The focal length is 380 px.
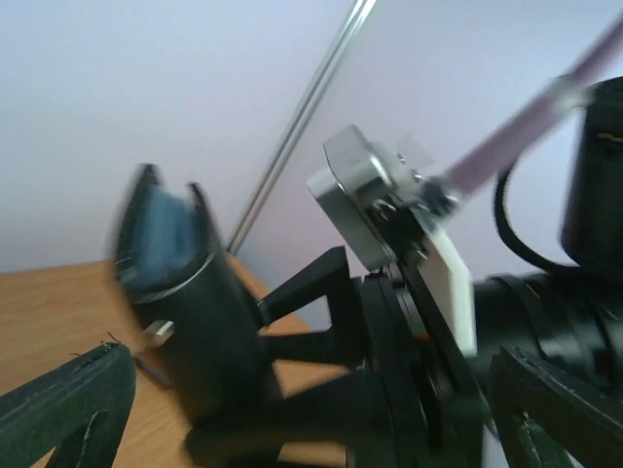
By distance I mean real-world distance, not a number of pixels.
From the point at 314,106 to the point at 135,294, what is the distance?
0.782 meters

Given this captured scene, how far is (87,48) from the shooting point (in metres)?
0.450

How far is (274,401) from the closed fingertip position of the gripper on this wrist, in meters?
0.048

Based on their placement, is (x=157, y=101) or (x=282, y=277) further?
(x=282, y=277)

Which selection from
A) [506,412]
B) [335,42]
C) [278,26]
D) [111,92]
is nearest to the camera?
[506,412]

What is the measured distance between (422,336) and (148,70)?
54.2 centimetres

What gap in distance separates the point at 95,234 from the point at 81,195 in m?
0.087

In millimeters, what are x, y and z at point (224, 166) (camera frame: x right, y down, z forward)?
(-170, -131, 769)

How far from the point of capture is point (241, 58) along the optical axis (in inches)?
25.08

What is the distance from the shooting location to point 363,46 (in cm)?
77.4

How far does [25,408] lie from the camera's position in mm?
61

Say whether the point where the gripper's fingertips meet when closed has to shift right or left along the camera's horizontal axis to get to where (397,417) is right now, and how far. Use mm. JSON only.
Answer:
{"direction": "right", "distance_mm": 25}

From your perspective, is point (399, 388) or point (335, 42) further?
point (335, 42)

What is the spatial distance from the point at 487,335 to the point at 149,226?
124 millimetres

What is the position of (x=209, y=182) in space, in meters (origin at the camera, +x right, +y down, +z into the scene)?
(-0.198, -0.097, 0.766)

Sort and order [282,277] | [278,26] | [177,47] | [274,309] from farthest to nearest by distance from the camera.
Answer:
1. [282,277]
2. [278,26]
3. [177,47]
4. [274,309]

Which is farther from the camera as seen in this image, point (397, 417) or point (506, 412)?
point (397, 417)

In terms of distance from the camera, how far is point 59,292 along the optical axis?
0.556m

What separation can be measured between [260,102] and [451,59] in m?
0.364

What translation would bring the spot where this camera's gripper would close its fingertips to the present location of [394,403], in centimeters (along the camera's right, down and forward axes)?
(2.4, 1.6, 1.4)

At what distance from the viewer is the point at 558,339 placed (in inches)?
5.35

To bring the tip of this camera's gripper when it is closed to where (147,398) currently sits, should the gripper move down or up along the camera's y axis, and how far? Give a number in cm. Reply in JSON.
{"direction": "down", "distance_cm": 18.0}

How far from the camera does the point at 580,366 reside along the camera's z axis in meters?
0.134

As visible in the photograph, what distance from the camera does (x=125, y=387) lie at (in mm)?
84

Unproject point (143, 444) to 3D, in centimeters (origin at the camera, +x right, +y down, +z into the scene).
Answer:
(-18.9, 24.4, 43.4)

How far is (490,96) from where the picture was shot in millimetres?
667
